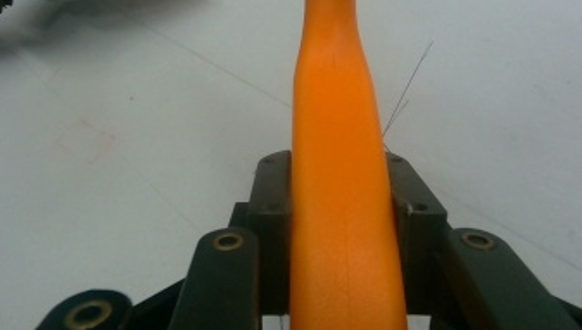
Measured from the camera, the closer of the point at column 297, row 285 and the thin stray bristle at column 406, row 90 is the point at column 297, row 285.
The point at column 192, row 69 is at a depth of 27.7 centimeters.
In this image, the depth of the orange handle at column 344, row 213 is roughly 8.1 centimeters.
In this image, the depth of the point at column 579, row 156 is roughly 18.0 centimeters.
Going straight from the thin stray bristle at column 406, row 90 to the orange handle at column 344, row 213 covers 16.4 centimeters.
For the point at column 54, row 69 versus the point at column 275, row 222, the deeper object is the point at column 54, row 69.
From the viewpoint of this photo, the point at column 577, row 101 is 19.7 centimeters away.
